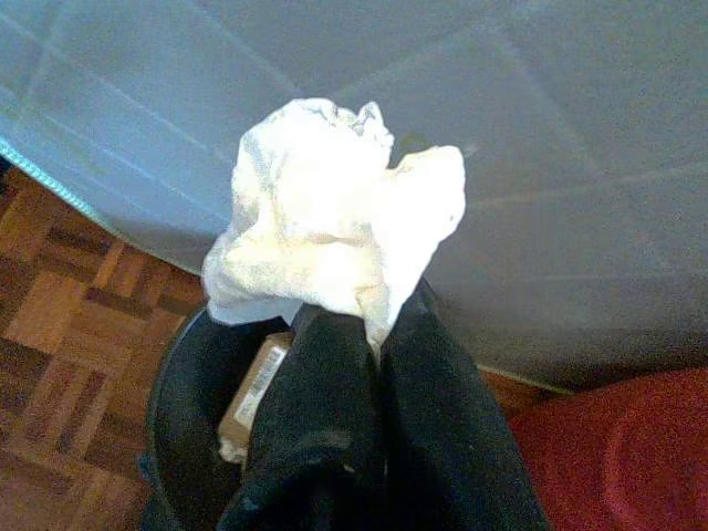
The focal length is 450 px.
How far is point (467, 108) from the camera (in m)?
0.20
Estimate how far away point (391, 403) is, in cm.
6.3
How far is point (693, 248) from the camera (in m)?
0.26
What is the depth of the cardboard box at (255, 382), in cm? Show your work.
True size ≈ 14.4 cm
Edge pixels: (224, 459), (275, 334)
Size in the image = √((275 - 224)² + (459 - 334)²) = 135 px
Distance from the camera = focal length · true size / size in the image = 450 · 14.4 / 135 = 48.0 cm
